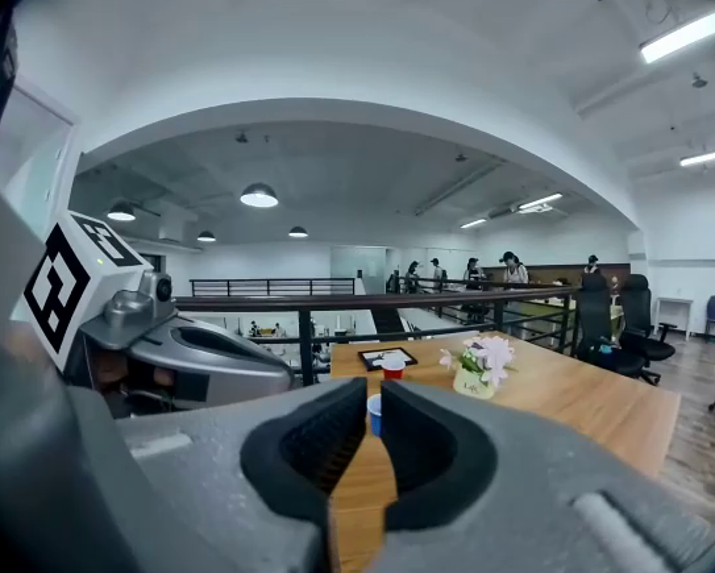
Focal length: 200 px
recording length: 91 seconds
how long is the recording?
the recording is 91 seconds long.
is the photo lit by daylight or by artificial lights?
mostly artificial ceiling lights
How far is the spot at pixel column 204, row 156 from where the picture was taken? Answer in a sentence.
The distance from the camera to the spot at pixel column 204, row 156 is 2.59m.
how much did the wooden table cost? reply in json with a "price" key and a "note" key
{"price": null, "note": "can't tell the price from a photo"}
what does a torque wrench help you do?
it helps you tighten a bolt or nut to a specific torque.
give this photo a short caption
gripper's view of an upstairs workspace
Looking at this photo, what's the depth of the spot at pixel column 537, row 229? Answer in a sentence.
From where the picture was taken, the spot at pixel column 537, row 229 is about 4.22m away.
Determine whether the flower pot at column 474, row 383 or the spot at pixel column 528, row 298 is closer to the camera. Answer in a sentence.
Weighing the flower pot at column 474, row 383 against the spot at pixel column 528, row 298 for camera distance, the nearer is the flower pot at column 474, row 383.
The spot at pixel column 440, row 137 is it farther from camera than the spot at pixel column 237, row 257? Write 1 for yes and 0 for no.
0
